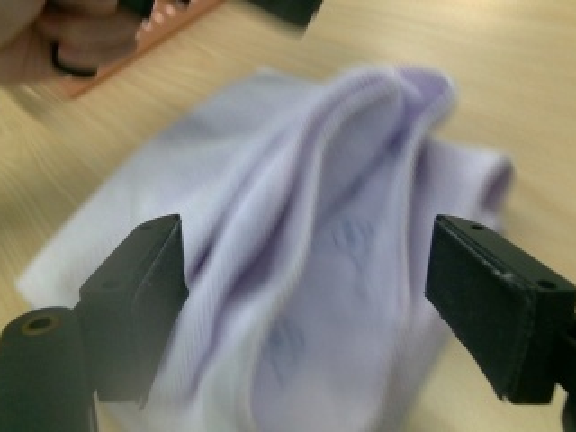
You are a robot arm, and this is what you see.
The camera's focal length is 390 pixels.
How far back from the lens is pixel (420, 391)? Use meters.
The camera is 0.155 metres from pixel (420, 391).
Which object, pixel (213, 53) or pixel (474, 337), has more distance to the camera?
The farther one is pixel (213, 53).
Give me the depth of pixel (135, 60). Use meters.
Looks like 0.387 metres.
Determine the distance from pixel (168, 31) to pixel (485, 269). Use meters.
It's about 0.409 metres.
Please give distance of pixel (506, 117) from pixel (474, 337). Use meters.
It's about 0.194 metres.
